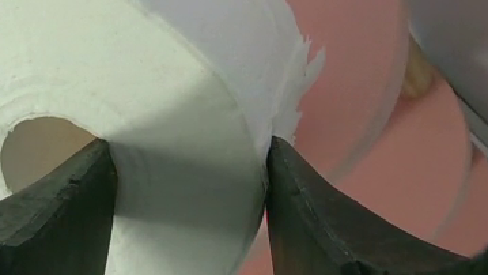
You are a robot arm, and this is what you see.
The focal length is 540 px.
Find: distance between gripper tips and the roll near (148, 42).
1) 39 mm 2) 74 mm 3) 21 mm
1
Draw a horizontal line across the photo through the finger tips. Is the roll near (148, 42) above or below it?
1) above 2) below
1
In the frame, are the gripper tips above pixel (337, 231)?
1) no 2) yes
2
